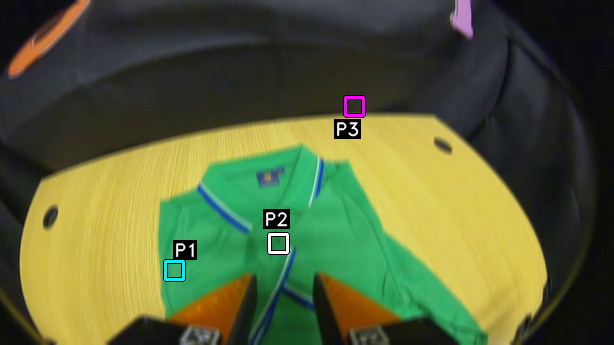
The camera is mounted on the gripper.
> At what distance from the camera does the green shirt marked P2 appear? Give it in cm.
20
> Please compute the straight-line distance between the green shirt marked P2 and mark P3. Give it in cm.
36
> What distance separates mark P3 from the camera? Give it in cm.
43
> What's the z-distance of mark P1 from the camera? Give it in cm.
16
